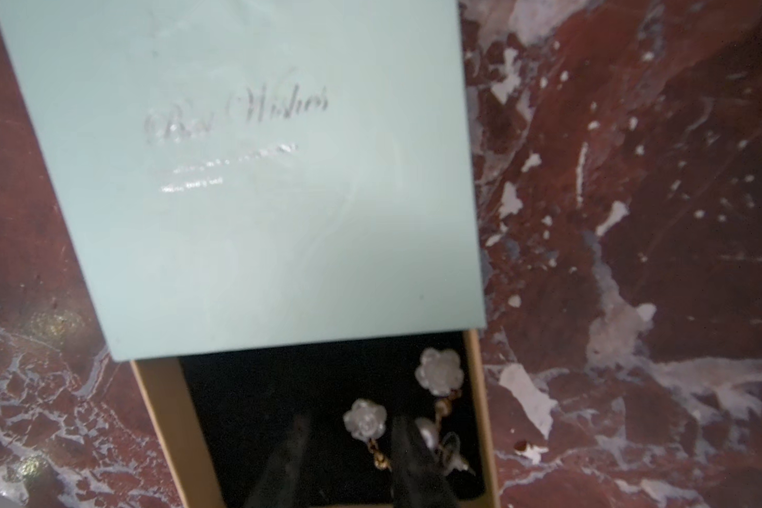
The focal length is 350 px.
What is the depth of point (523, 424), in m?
0.12
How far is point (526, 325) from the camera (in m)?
0.11
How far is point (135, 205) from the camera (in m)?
0.08
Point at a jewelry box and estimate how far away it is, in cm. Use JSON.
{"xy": [228, 132], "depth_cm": 7.2}
